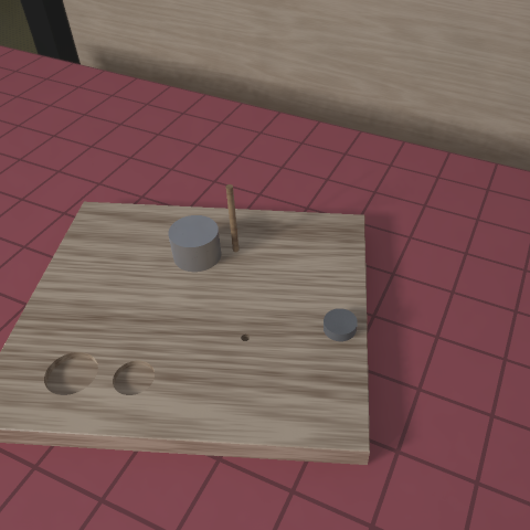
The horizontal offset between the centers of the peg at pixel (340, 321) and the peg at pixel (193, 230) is 12 cm.
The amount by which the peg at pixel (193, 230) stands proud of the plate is 2 cm.
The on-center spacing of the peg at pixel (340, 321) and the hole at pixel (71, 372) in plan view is 16 cm.
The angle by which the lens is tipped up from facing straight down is 46°.
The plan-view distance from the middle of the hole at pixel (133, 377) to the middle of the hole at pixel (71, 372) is 4 cm.
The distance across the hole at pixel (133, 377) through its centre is 2 cm.
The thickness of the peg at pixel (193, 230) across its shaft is 3 cm.
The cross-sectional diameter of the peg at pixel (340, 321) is 2 cm.
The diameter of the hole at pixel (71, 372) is 3 cm.
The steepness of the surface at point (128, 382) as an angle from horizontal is 0°.
